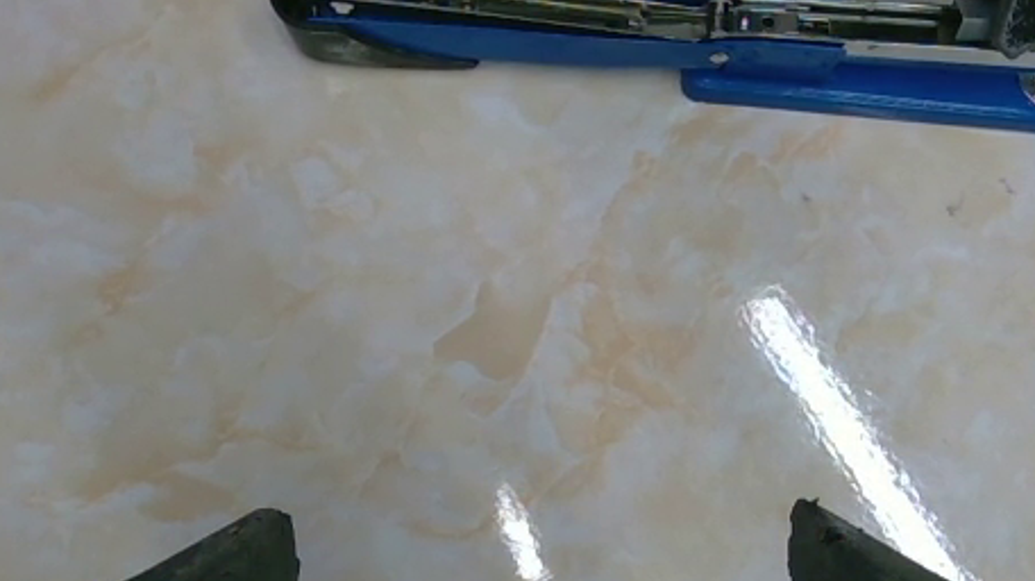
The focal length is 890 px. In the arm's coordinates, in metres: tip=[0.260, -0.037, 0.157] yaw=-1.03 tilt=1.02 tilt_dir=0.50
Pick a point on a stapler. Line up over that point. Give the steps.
Stapler: at (700, 35)
Spot straight below the gripper: (514, 538)
Offset right in the picture ≈ 0.059 m
Offset up in the picture ≈ 0.162 m
Picture right, in the arm's axes = (cos(yaw), sin(yaw)) = (cos(-1.03), sin(-1.03)) = (0.515, -0.857)
Picture up, in the arm's axes = (-sin(yaw), cos(yaw)) = (0.857, 0.515)
Move = offset right * picture right + offset up * picture up = 0.059 * (0.515, -0.857) + 0.162 * (0.857, 0.515) = (0.169, 0.033) m
Target = tip + move = (0.260, -0.037) + (0.169, 0.033) = (0.429, -0.004) m
Distance to move = sqrt(0.169^2 + 0.033^2) = 0.172 m
Lined up already (within 0.02 m)? 0.172 >= 0.02, so no
